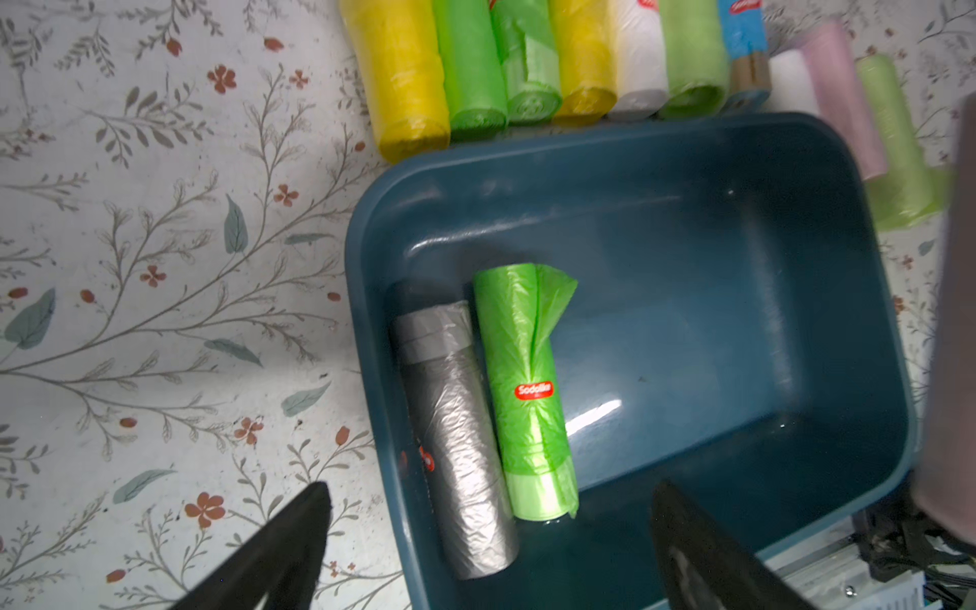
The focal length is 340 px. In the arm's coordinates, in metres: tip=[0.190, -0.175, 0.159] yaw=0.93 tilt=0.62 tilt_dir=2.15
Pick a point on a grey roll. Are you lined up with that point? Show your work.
Grey roll: at (435, 337)
Going straight down, the gripper lands at: (444, 419)
Gap right in the image ≈ -0.006 m
Gap up in the image ≈ 0.043 m
Image right, in the arm's axes = (cos(yaw), sin(yaw)) = (cos(0.93), sin(0.93)) = (0.598, 0.802)
Image up, in the arm's axes = (-sin(yaw), cos(yaw)) = (-0.802, 0.598)
Move = gap right × image right + gap up × image up = -0.006 × (0.598, 0.802) + 0.043 × (-0.802, 0.598) = (-0.038, 0.021) m
Goal = tip + move = (0.190, -0.175) + (-0.038, 0.021) = (0.152, -0.154) m
Length of the move = √((-0.038)² + 0.021²) = 0.043 m
Lined up (within 0.02 m)? 0.043 ≥ 0.02, so no
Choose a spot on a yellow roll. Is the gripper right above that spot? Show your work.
Yellow roll: at (391, 28)
Going straight down, the gripper lands at: (444, 419)
Gap right in the image ≈ -0.034 m
Gap up in the image ≈ 0.211 m
Image right, in the arm's axes = (cos(yaw), sin(yaw)) = (cos(0.93), sin(0.93)) = (0.598, 0.802)
Image up, in the arm's axes = (-sin(yaw), cos(yaw)) = (-0.802, 0.598)
Move = gap right × image right + gap up × image up = -0.034 × (0.598, 0.802) + 0.211 × (-0.802, 0.598) = (-0.190, 0.099) m
Goal = tip + move = (0.190, -0.175) + (-0.190, 0.099) = (0.000, -0.076) m
Length of the move = √((-0.190)² + 0.099²) = 0.214 m
Lined up (within 0.02 m)? 0.214 ≥ 0.02, so no
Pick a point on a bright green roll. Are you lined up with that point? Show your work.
Bright green roll: at (696, 54)
Going straight down, the gripper lands at: (444, 419)
Gap right in the image ≈ 0.181 m
Gap up in the image ≈ 0.237 m
Image right, in the arm's axes = (cos(yaw), sin(yaw)) = (cos(0.93), sin(0.93)) = (0.598, 0.802)
Image up, in the arm's axes = (-sin(yaw), cos(yaw)) = (-0.802, 0.598)
Move = gap right × image right + gap up × image up = 0.181 × (0.598, 0.802) + 0.237 × (-0.802, 0.598) = (-0.082, 0.287) m
Goal = tip + move = (0.190, -0.175) + (-0.082, 0.287) = (0.108, 0.112) m
Length of the move = √((-0.082)² + 0.287²) = 0.298 m
Lined up (within 0.02 m)? 0.298 ≥ 0.02, so no
